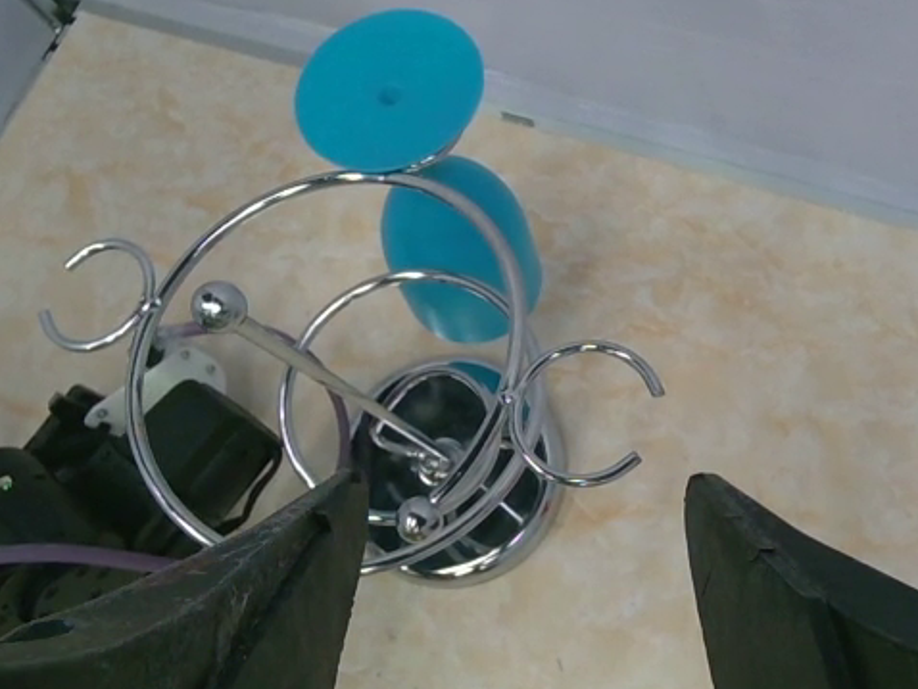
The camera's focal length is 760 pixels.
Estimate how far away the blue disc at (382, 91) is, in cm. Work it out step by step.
True size ≈ 7.2 cm
Edge pixels: (296, 91), (481, 91)
Size in the image = 481 - 296 = 185 px
Depth = focal length * true size / size in the image = 760 * 7.2 / 185 = 29.6 cm
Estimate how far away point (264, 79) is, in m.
0.595
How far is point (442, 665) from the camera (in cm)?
45.3
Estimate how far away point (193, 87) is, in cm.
60.2
